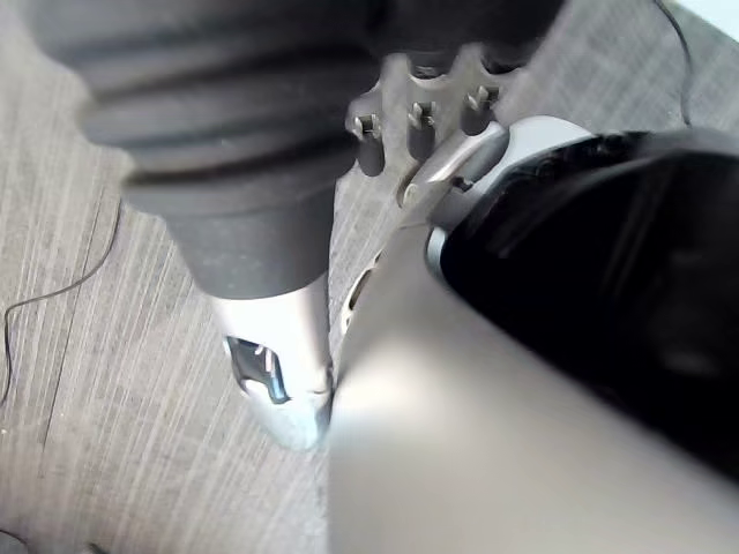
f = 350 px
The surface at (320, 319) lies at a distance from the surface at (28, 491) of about 1169 mm.
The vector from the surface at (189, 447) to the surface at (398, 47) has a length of 877 mm.
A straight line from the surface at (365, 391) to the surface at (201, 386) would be 739 mm long.
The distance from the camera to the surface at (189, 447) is 763 mm.
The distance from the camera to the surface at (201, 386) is 727 mm.
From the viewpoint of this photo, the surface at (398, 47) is 89 mm away.
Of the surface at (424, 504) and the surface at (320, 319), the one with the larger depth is the surface at (320, 319).
